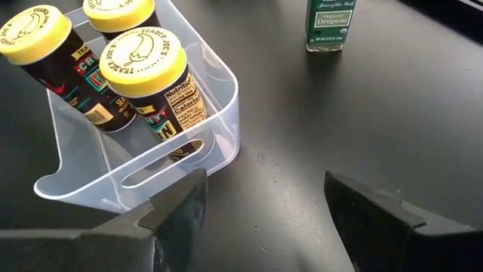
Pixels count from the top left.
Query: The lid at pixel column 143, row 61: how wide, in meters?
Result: about 0.047 m
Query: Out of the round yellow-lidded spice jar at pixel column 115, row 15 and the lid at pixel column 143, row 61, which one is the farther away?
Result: the round yellow-lidded spice jar
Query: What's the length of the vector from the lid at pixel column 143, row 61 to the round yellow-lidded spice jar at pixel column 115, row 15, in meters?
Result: about 0.062 m
